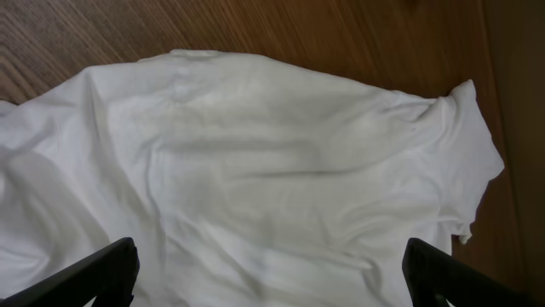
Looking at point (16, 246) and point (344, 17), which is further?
point (344, 17)

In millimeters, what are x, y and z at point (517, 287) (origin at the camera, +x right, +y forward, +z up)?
(567, 637, -310)

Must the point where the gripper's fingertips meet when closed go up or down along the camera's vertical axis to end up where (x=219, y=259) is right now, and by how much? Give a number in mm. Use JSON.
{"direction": "down", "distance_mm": 53}

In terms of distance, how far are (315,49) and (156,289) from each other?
23.6cm

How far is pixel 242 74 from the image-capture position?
0.21 m

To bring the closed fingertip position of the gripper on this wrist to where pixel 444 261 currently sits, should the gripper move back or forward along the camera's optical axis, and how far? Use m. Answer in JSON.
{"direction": "back", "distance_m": 0.020}

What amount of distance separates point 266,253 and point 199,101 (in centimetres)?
14.6

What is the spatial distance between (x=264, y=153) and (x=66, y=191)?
0.456ft

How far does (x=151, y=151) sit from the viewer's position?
189 millimetres

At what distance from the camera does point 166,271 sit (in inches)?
8.07

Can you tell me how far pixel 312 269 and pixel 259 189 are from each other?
4.46 inches

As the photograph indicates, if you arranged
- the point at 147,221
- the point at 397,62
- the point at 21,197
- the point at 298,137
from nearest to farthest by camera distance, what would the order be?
the point at 21,197
the point at 147,221
the point at 298,137
the point at 397,62

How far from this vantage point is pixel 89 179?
0.17 m

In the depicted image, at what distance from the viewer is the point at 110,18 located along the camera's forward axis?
0.17 m

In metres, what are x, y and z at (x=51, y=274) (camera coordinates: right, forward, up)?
(-0.136, 0.168, -0.074)

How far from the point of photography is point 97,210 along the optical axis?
0.18 metres

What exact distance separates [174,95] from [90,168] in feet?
0.23

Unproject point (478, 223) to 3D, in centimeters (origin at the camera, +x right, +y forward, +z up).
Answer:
(36.1, 48.1, -12.2)

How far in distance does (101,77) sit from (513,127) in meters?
0.60

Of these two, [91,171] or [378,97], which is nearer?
[91,171]

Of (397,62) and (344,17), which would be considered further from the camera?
(397,62)

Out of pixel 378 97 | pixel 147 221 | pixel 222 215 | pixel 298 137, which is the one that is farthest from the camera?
pixel 378 97

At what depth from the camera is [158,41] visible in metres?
0.18

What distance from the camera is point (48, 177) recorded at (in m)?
0.16

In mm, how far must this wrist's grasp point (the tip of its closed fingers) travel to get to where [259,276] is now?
173

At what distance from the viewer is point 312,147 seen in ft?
0.86

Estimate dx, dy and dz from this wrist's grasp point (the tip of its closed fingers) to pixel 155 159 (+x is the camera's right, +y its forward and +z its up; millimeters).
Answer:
(-81, 96, 30)
